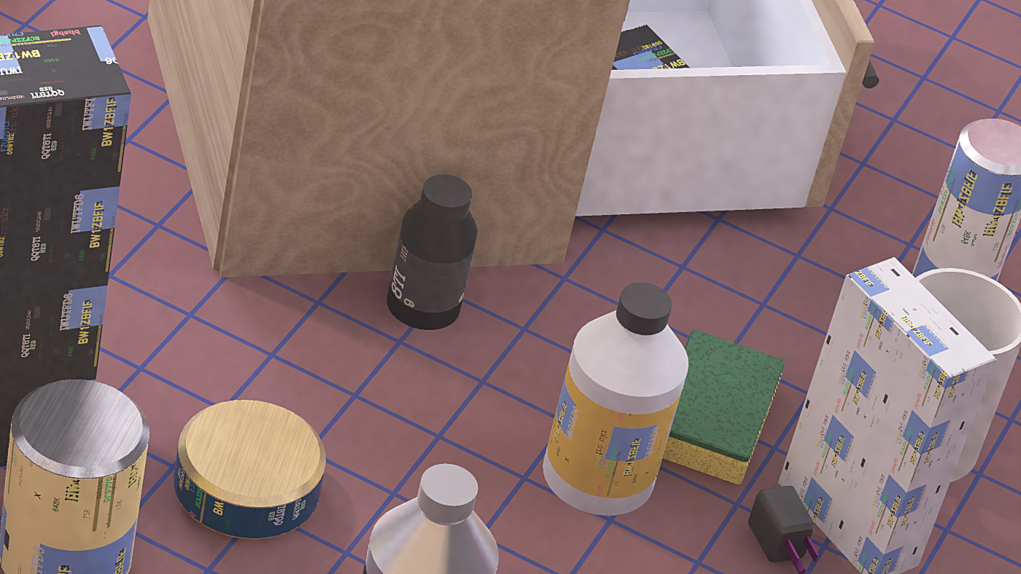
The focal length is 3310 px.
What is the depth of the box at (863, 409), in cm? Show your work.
True size ~ 10.0 cm
Edges: (809, 389), (963, 447)
Size in the image = sqrt((963 - 809)**2 + (447 - 389)**2) = 165 px
Depth = focal length * true size / size in the image = 3310 * 10.0 / 165 = 200.6 cm
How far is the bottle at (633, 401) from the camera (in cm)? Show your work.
True size ~ 6.6 cm
Edges: (563, 383), (674, 413)
Size in the image = sqrt((674 - 563)**2 + (413 - 383)**2) = 115 px
Depth = focal length * true size / size in the image = 3310 * 6.6 / 115 = 190.0 cm
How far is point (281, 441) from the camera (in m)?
1.897
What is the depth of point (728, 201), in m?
2.141
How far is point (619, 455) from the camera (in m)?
1.913
